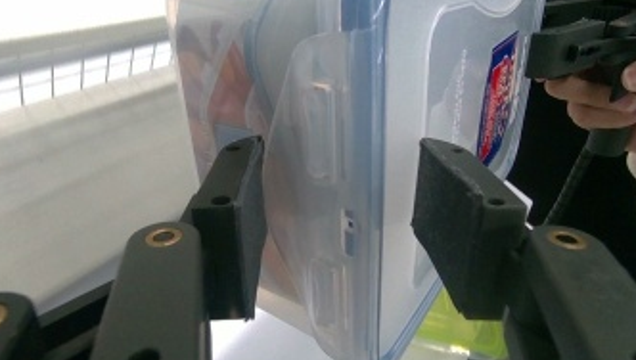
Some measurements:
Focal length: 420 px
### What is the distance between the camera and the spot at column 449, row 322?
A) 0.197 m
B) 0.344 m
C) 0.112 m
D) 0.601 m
B

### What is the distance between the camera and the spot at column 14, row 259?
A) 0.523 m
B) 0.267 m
B

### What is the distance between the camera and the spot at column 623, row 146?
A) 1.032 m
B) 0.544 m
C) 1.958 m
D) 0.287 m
D

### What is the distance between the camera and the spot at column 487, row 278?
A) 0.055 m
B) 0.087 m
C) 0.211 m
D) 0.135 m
B

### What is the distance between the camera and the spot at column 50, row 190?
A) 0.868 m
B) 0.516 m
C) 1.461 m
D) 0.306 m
D

